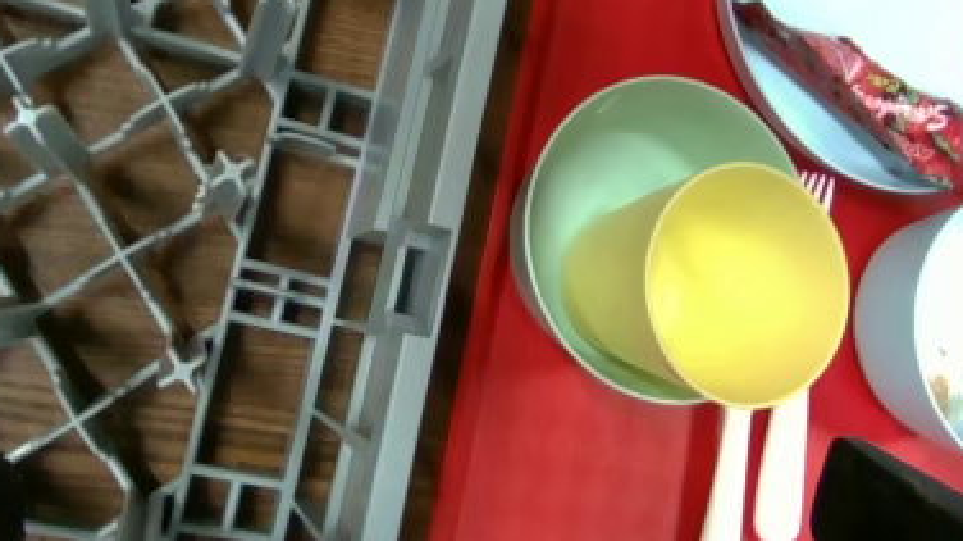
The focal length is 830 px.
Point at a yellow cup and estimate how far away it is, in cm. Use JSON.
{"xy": [705, 270], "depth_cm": 32.2}
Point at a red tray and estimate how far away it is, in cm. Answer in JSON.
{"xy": [580, 465], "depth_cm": 33.3}
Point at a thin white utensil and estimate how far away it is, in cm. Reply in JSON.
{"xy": [779, 496], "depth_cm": 34.6}
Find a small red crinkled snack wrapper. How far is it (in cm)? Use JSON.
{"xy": [915, 121], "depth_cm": 37.5}
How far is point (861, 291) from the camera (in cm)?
37.3
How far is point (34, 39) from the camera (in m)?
0.264
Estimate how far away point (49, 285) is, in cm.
28.6
